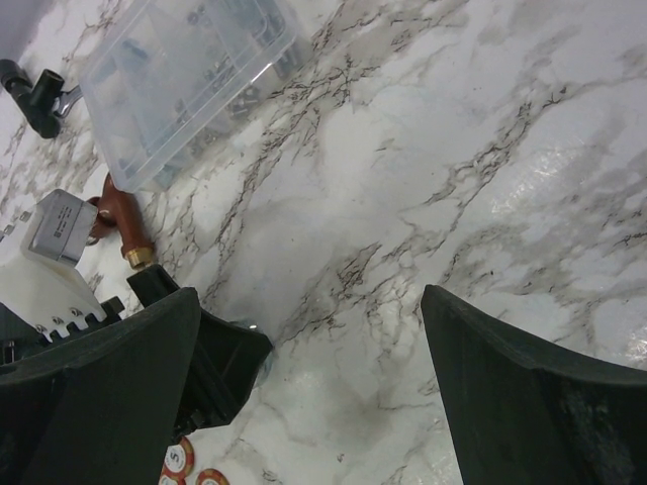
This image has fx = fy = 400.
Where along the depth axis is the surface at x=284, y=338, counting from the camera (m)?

0.305 m.

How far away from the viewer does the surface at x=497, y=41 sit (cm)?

23.7 cm.

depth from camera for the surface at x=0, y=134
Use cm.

52.4 cm.

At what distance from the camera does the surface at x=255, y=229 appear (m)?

0.321 m.

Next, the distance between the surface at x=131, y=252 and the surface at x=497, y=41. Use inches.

13.0 in.

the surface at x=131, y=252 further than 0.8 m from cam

Nope.

